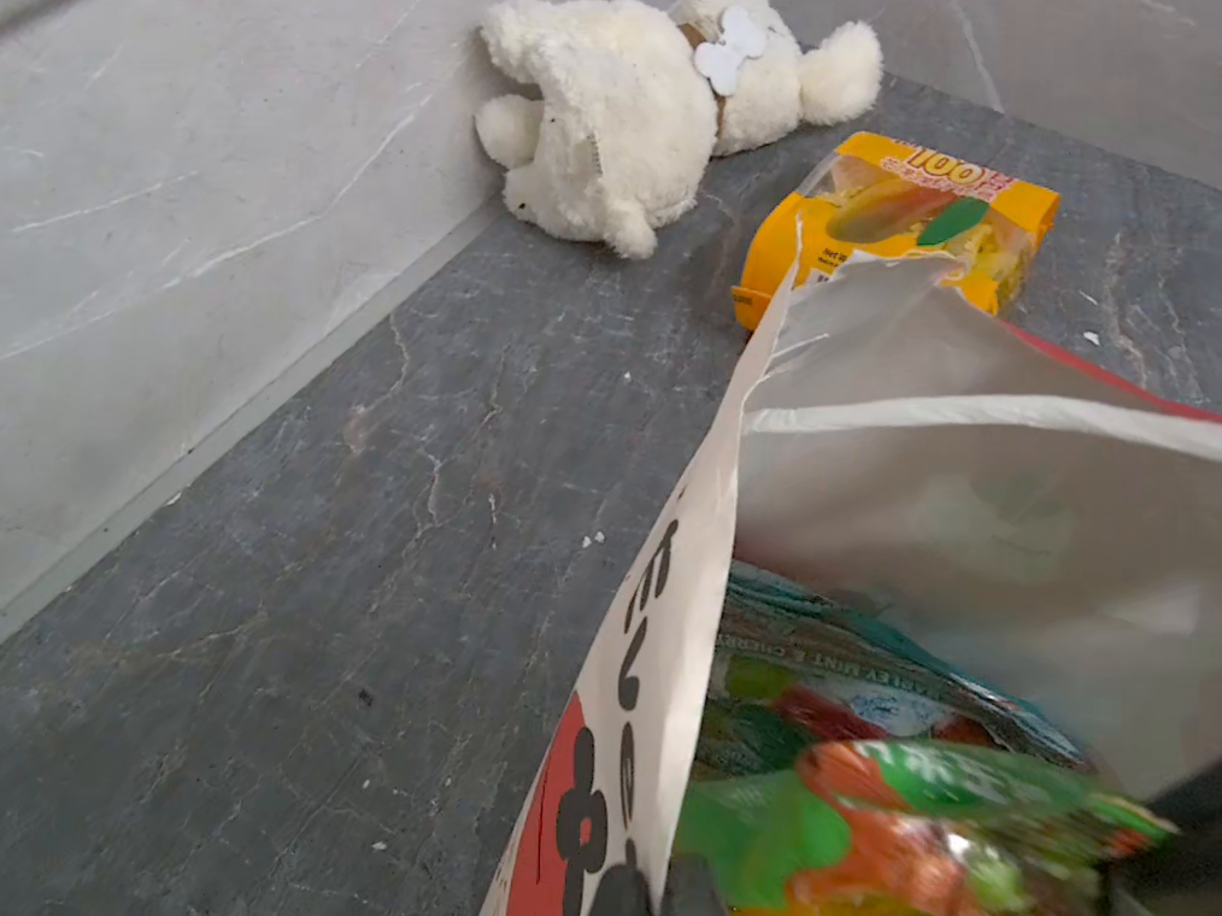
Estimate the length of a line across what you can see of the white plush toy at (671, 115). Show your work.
Actual size ~ 28.7 cm
Edges: (480, 139), (877, 91)
Apparent size = sqrt((877 - 480)**2 + (139 - 91)**2) = 400 px
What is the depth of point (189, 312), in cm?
45.4
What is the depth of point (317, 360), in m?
0.514
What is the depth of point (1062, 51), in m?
0.638
